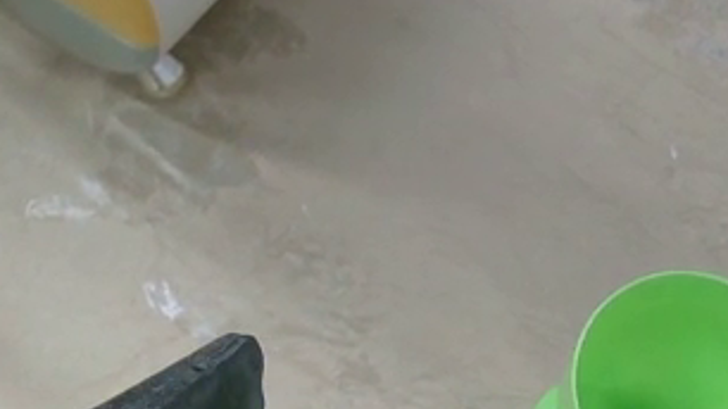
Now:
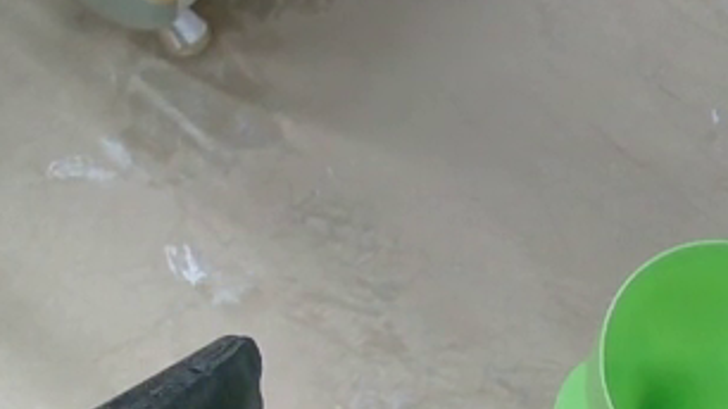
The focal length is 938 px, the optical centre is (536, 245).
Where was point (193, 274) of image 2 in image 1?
[172, 309]
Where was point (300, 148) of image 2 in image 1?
[276, 186]
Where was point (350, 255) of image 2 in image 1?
[326, 289]
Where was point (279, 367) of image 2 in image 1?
hidden
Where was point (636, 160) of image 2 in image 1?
[599, 194]
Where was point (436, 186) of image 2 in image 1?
[408, 221]
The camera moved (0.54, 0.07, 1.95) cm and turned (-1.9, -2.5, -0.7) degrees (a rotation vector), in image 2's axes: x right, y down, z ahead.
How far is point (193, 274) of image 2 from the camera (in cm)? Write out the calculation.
Same point in image 1: (172, 309)
Lens distortion: small
With the camera's turn undone = (172, 309) rotated by (1.9, 2.5, 0.7) degrees = (218, 273)
Shift in x = 218 - 193 = 25 px
Pixels from centre = 218 - 536 = -318 px
Depth = (focal length × move right - pixels from centre × move ahead) / shift = (938 × 0.54 - (-318) × 1.95) / 25 = (506.52 - (-620.1)) / 25 = 1126.62 / 25 = 45.1 cm
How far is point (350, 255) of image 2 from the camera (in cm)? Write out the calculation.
Same point in image 1: (326, 289)
Lens distortion: small
With the camera's turn undone = (326, 289) rotated by (1.9, 2.5, 0.7) degrees = (368, 255)
Shift in x = 368 - 350 = 18 px
Pixels from centre = 368 - 536 = -168 px
Depth = (focal length × move right - pixels from centre × move ahead) / shift = (938 × 0.54 - (-168) × 1.95) / 18 = (506.52 - (-327.6)) / 18 = 834.12 / 18 = 46.3 cm
